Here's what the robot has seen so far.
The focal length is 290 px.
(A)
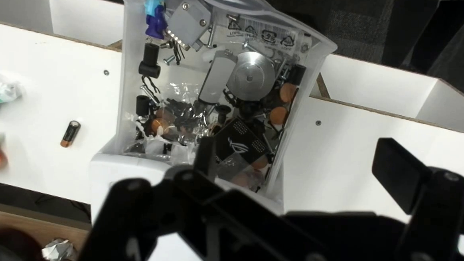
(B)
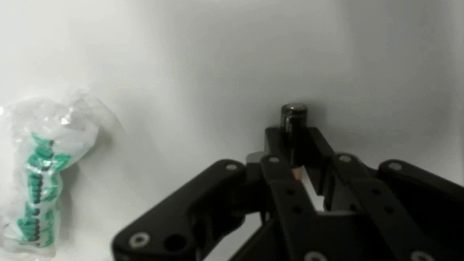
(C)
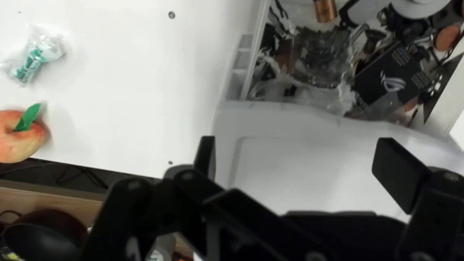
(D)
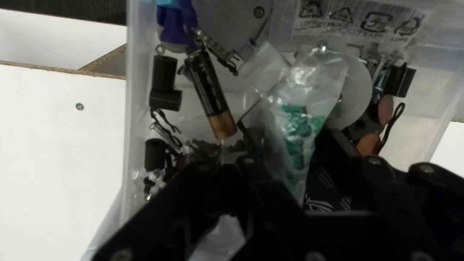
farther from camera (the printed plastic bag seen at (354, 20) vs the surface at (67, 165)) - the surface at (67, 165)
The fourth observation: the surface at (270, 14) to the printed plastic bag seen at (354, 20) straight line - 40 millimeters
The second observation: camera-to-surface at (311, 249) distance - 69 millimeters
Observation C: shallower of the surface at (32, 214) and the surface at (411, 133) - the surface at (411, 133)
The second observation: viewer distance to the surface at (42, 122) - 145 millimeters
